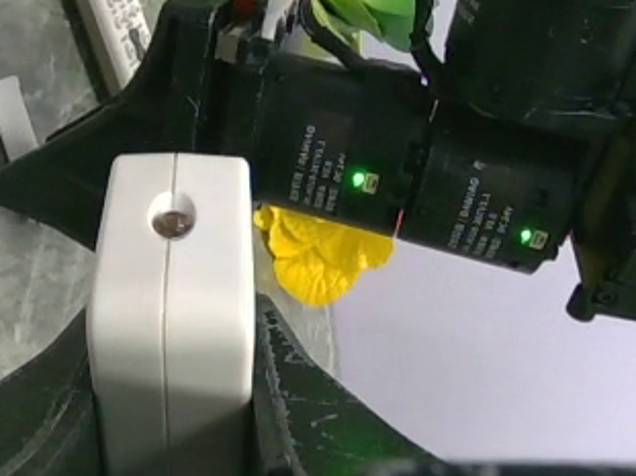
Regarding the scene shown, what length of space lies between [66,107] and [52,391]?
316mm

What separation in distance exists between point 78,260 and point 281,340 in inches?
11.03

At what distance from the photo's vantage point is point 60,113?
14.83 inches

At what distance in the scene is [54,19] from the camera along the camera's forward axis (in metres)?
0.385

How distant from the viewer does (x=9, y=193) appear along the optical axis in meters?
0.300

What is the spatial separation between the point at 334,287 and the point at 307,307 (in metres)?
0.076

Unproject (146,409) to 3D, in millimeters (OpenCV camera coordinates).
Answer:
(-21, 21, 97)

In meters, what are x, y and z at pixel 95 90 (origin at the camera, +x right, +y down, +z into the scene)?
(-0.119, -0.079, 0.415)

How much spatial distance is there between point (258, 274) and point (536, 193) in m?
0.394

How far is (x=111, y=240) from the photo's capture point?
100 millimetres

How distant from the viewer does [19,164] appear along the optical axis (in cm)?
29.3

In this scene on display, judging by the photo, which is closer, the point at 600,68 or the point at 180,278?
the point at 180,278

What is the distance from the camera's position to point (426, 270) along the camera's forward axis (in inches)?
35.47

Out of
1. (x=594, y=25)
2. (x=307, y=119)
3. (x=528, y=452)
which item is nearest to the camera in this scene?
(x=594, y=25)

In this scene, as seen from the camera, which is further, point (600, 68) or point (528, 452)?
point (528, 452)

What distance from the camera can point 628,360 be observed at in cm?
84.0

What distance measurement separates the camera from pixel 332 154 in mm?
270

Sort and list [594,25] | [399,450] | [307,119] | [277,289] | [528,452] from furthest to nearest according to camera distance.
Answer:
[528,452] > [277,289] > [307,119] > [594,25] > [399,450]

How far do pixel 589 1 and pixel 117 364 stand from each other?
0.599 ft

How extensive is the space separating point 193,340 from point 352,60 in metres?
0.206

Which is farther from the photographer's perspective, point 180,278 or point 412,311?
point 412,311

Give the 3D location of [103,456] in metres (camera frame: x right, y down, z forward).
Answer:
(-0.027, 0.028, 0.099)

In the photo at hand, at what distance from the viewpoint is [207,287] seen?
95 mm
